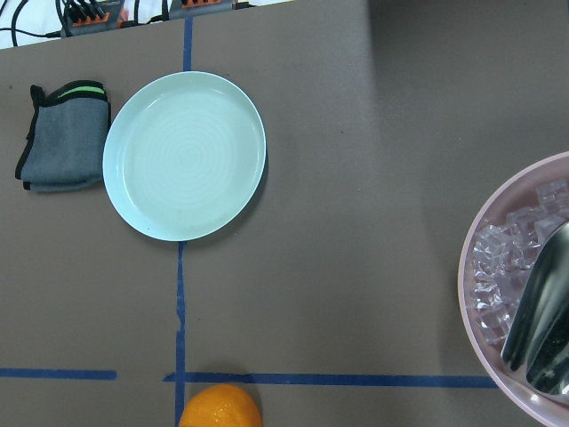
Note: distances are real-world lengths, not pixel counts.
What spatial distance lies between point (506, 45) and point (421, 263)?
234 millimetres

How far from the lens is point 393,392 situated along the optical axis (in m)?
0.381

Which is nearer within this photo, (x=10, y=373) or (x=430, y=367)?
(x=430, y=367)

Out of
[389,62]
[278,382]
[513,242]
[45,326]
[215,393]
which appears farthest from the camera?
[45,326]

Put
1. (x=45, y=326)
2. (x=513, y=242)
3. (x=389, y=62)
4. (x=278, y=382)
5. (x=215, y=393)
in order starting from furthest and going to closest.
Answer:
(x=45, y=326) > (x=389, y=62) > (x=278, y=382) > (x=215, y=393) > (x=513, y=242)

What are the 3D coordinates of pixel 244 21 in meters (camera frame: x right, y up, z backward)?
(-0.048, 0.220, -0.475)

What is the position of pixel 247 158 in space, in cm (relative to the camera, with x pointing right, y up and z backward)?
(-4.1, 5.8, -44.3)

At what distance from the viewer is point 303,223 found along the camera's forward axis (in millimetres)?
424

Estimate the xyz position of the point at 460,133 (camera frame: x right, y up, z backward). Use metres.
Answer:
(0.173, 0.077, -0.405)

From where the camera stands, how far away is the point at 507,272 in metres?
0.333

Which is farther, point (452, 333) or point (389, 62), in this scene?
point (389, 62)

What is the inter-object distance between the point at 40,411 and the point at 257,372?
252mm

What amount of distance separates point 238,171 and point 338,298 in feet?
0.556

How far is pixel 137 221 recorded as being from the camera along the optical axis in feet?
1.467

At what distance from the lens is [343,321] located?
15.76 inches

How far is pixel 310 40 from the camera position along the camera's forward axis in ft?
1.488

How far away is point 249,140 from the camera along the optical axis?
17.56 inches

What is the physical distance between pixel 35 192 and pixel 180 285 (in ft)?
0.730

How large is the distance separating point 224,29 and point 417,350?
40.4 cm

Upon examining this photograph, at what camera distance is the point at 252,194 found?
1.441 feet

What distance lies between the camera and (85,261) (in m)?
0.467

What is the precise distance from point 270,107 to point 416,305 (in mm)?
255
